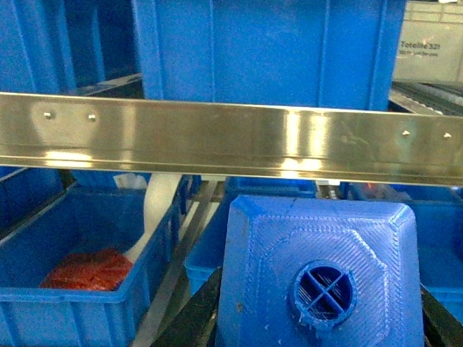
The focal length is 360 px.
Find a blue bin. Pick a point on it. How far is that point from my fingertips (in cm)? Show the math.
Where the fingertips would meet: at (313, 272), depth ~ 10.0 cm
Blue bin: at (236, 38), depth ~ 43.4 cm
Forward = object depth - fingertip depth = 43.4 - 10.0 = 33.4 cm
Right of the fingertips ~ -6.6 cm
Down from the fingertips ~ -21.1 cm
Distance = sqrt(forward**2 + right**2 + down**2) = sqrt(33.4**2 + (-6.6)**2 + (-21.1)**2) = 40.1 cm
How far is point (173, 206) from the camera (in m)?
1.049
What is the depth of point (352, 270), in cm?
7.1
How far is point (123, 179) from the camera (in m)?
1.140
